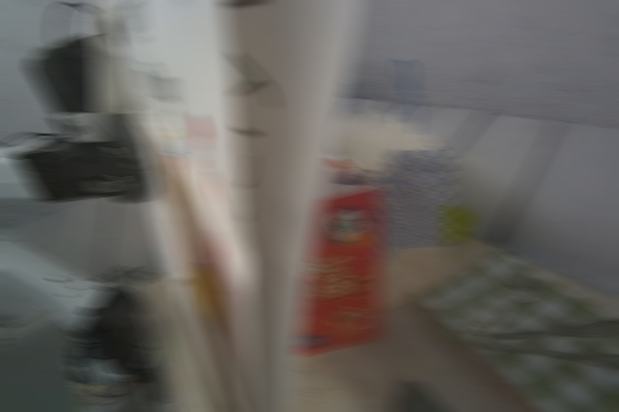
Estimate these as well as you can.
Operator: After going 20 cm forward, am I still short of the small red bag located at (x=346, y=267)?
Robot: Yes
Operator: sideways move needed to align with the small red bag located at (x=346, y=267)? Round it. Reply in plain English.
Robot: That's 10 cm to the right.
